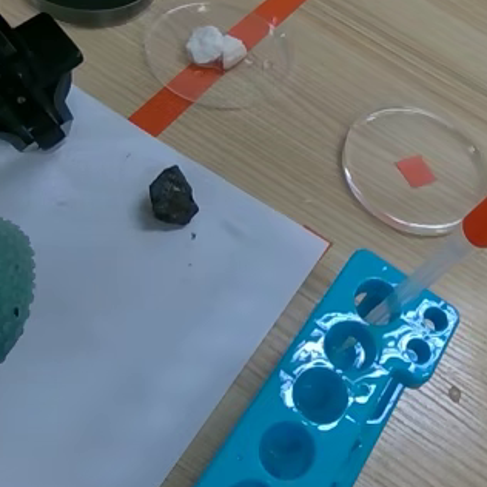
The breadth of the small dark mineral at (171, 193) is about 20 mm.
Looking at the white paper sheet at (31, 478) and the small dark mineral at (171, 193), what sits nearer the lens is the white paper sheet.
